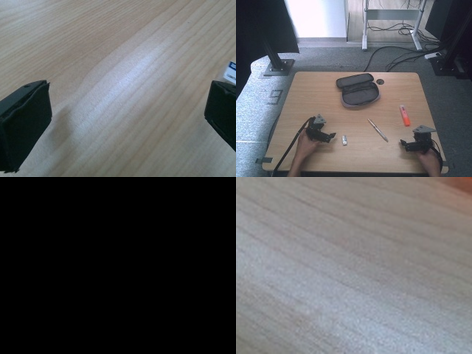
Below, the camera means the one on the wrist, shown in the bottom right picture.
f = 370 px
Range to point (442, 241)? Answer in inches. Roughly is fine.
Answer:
around 4 in
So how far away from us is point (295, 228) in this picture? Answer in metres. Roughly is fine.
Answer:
around 0.11 m
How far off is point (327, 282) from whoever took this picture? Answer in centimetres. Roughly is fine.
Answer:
around 11 cm
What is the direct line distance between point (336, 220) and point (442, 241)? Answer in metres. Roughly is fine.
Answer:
around 0.03 m
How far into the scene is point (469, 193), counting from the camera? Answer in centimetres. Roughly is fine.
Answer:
around 12 cm
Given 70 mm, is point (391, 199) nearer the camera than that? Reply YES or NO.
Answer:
NO
